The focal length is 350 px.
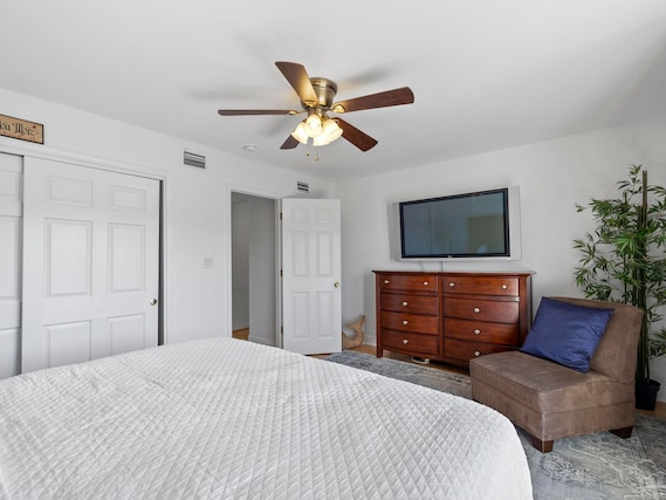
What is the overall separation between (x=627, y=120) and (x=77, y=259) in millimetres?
4504

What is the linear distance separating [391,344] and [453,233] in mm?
1403

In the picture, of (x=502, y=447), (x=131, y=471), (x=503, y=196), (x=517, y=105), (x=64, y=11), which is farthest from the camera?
(x=503, y=196)

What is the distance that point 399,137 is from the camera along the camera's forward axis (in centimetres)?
327

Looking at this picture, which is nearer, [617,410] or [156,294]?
[617,410]

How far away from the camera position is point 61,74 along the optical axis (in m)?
2.08

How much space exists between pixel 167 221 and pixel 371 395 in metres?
2.54

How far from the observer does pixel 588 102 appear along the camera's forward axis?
2605 millimetres

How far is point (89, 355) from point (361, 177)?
358 cm

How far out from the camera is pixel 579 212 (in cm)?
329

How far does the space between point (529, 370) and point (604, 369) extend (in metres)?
0.46

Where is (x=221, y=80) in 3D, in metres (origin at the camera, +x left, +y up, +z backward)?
(0.70, 1.07, -2.17)

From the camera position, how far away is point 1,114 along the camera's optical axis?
2208 mm

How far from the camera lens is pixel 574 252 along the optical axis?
131 inches

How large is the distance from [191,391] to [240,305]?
4579 mm

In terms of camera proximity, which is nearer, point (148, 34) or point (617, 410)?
point (148, 34)

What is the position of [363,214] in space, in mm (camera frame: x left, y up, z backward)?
(-406, 479, -4780)

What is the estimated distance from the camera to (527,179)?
3580 mm

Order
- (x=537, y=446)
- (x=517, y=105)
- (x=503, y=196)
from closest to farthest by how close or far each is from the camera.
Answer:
(x=537, y=446) < (x=517, y=105) < (x=503, y=196)

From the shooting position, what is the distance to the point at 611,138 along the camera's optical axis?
3143mm

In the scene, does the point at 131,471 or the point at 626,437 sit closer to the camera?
the point at 131,471

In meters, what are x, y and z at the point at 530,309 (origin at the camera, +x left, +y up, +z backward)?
(-1.94, -0.59, -3.51)

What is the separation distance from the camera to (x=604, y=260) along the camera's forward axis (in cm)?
300
